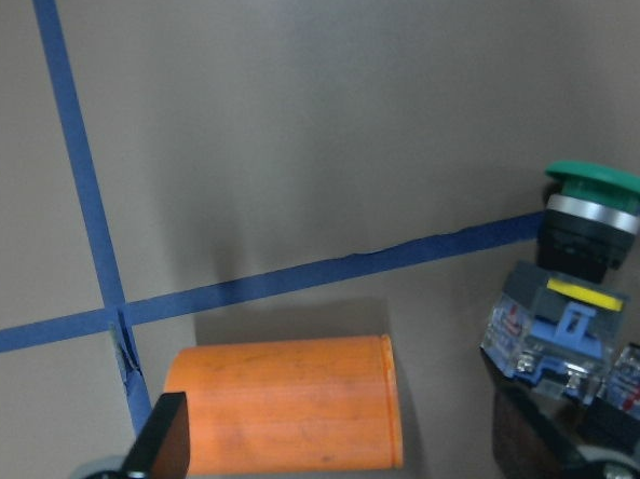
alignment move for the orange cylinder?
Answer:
left by 15 millimetres, down by 5 millimetres
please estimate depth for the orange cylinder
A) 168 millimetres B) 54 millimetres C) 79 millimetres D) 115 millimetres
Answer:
A
